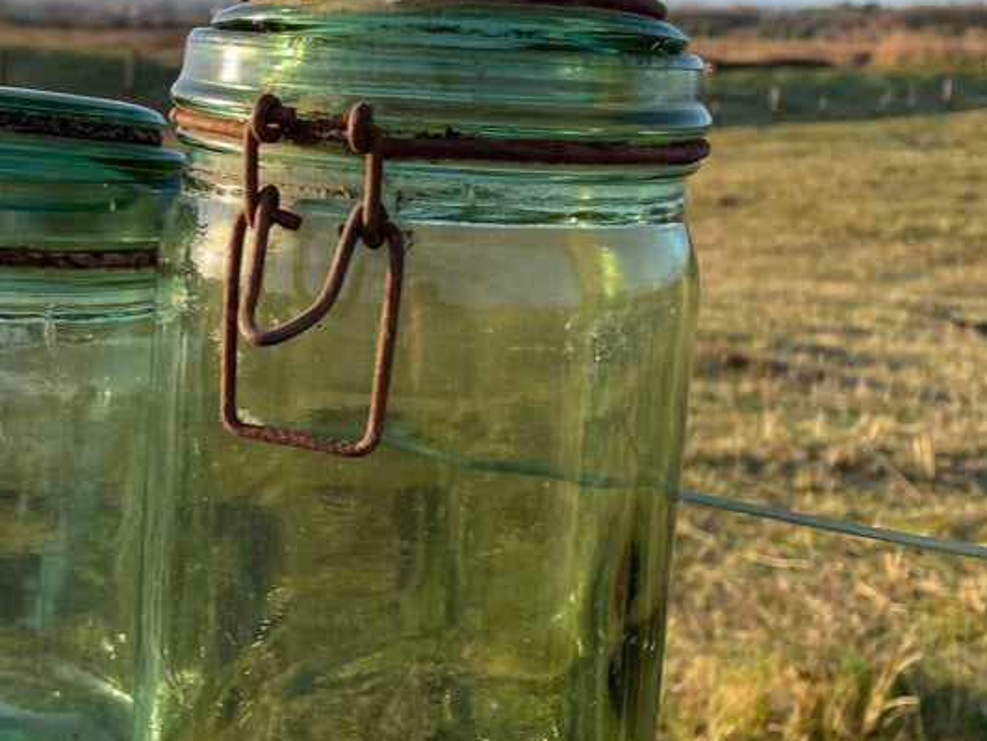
Edge to edge, the rusty metal clamp @ (303, 320) spans 3.1 cm.
End to end, the jar neck @ (448, 184) spans about 9.4 cm.
Along its longest axis, the rusty metal clamp @ (303, 320) measures 5.8 cm.
